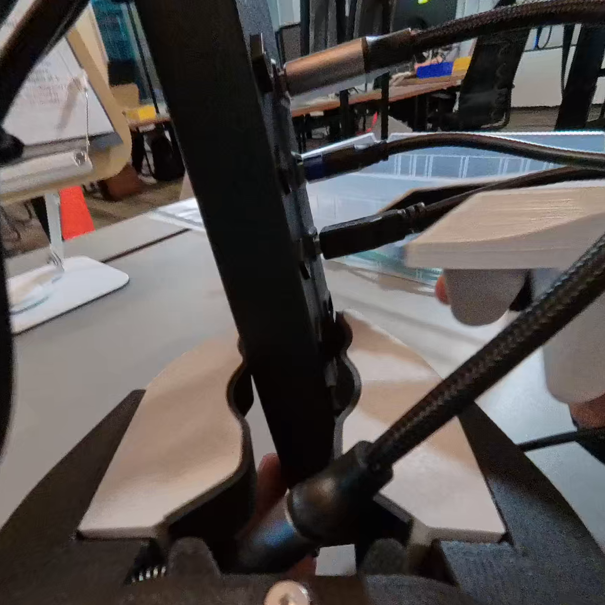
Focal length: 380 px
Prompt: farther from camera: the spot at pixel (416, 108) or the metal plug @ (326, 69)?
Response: The spot at pixel (416, 108).

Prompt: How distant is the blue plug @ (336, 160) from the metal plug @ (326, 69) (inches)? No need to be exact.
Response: 1 in.

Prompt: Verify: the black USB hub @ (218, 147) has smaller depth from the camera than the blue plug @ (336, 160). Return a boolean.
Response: True

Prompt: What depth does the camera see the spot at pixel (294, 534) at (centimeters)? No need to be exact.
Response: 7 cm.

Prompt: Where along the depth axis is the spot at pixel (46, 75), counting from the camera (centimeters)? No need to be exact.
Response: 39 cm.

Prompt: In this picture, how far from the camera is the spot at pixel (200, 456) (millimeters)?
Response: 72 mm.

